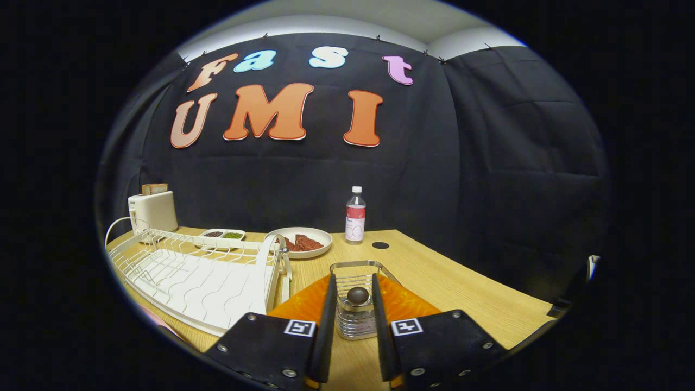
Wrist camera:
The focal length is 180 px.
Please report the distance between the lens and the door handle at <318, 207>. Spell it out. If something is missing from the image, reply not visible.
not visible
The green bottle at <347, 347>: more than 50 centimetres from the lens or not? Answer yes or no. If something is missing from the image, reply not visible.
not visible
